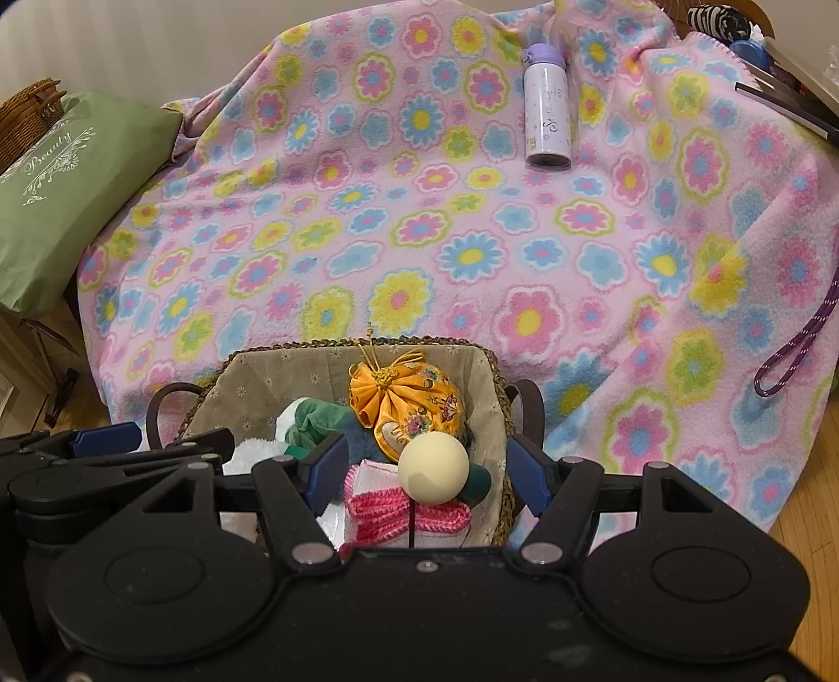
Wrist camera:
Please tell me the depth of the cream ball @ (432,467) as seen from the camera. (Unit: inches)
approx. 7.3 inches
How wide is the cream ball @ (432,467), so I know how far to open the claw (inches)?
approx. 1.4 inches
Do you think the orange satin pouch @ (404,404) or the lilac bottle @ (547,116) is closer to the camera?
the orange satin pouch
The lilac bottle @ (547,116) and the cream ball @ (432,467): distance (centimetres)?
approx. 46.9 centimetres
